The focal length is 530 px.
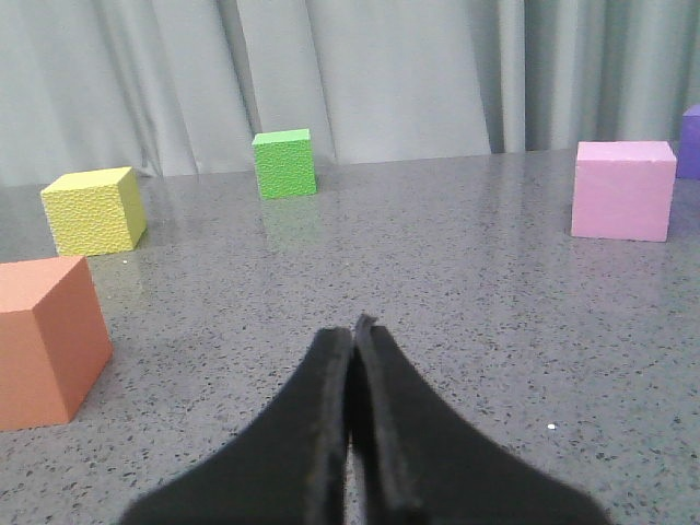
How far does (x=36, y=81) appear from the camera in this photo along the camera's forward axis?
0.683 meters

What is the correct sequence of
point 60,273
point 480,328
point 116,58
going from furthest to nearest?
point 116,58, point 480,328, point 60,273

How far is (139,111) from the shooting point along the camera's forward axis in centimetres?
70.8

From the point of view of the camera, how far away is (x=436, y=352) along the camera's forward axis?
0.926 ft

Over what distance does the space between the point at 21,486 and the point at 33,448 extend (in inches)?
0.92

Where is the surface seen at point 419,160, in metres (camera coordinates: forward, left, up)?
(0.677, -0.087, 0.098)

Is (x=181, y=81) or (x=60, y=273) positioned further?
(x=181, y=81)

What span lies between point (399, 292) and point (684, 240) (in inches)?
8.28

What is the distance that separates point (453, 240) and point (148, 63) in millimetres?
476

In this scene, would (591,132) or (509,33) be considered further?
(591,132)

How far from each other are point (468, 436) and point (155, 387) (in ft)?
0.786

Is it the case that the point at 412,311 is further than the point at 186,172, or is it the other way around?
the point at 186,172

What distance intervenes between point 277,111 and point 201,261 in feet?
0.979

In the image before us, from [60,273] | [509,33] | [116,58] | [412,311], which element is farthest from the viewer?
[116,58]

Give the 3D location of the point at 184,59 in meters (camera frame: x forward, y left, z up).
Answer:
(0.658, 0.203, 0.218)

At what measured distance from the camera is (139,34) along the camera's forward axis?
0.666 metres

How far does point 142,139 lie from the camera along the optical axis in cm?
71.6

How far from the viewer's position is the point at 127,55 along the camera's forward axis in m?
0.686

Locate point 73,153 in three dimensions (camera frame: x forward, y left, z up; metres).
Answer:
(0.715, 0.367, 0.112)

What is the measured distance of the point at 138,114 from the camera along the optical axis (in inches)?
27.89

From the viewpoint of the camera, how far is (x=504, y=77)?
2.132 ft

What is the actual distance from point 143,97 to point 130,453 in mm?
567

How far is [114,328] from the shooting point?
1.115 ft
